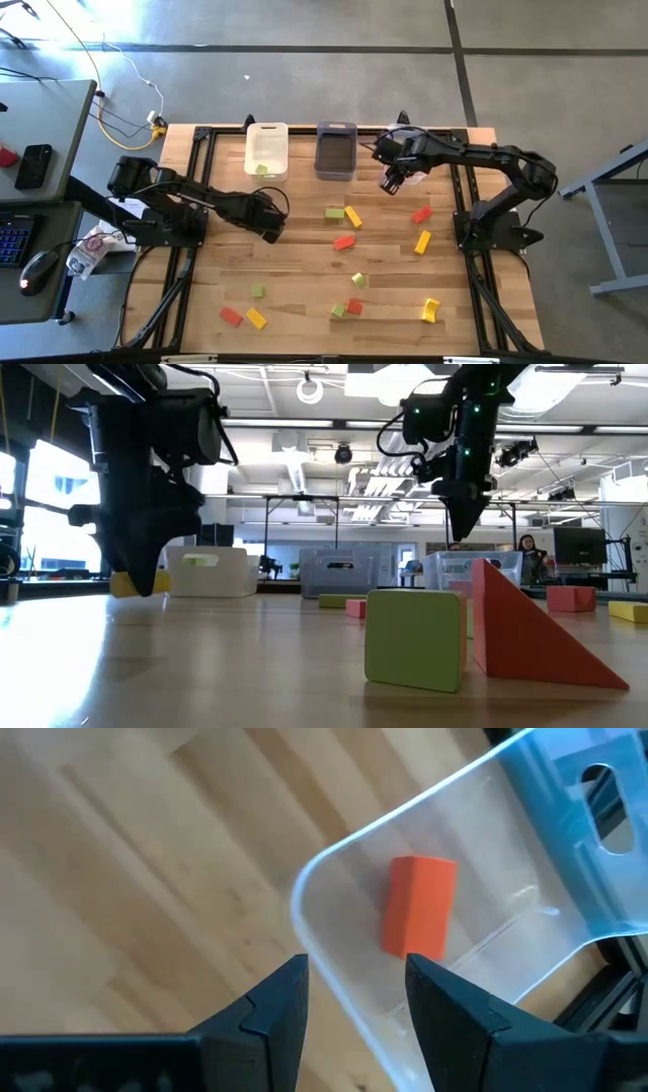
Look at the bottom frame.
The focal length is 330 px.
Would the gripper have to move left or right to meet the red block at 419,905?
right

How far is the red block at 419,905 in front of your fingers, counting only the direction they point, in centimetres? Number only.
8.7

